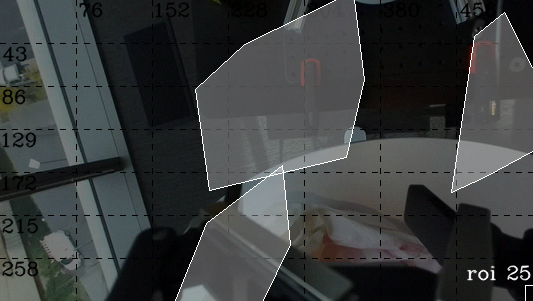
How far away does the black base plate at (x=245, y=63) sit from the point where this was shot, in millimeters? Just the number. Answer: 484
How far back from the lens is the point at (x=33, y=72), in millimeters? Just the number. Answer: 1425
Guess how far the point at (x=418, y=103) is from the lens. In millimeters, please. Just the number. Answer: 437
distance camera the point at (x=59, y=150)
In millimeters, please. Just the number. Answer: 1447
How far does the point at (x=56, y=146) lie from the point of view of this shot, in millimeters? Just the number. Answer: 1448
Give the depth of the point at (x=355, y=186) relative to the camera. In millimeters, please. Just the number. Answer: 471
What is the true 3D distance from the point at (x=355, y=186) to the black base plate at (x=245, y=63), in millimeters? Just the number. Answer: 258
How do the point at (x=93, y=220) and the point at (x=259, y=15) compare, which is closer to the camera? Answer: point at (x=259, y=15)
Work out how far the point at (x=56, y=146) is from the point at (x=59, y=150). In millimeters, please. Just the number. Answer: 24
